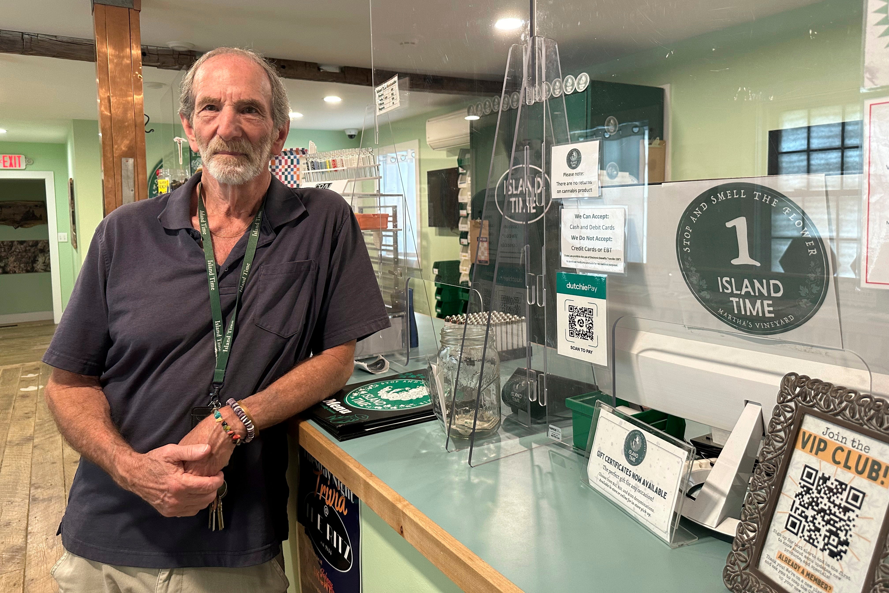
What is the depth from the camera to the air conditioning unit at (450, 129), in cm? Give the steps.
Opposite edges: (425, 129), (469, 129)
True size parallel to the image plane ~ 14.0 cm
Apparent size = 469 - 425 = 44 px
Focal length ~ 600 px
Depth = focal length * true size / apparent size = 600 * 14.0 / 44 = 190.9 cm
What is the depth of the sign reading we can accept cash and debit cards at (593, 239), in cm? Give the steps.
Opposite edges: (593, 206), (593, 271)
True size parallel to the image plane ~ 11.4 cm
Apparent size = 271 - 206 = 65 px
Depth = focal length * true size / apparent size = 600 * 11.4 / 65 = 105.2 cm
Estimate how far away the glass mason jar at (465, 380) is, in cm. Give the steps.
Opposite edges: (461, 324), (467, 438)
True size parallel to the image plane ~ 23.5 cm
Apparent size = sqrt((467 - 461)**2 + (438 - 324)**2) = 114 px
Depth = focal length * true size / apparent size = 600 * 23.5 / 114 = 123.7 cm
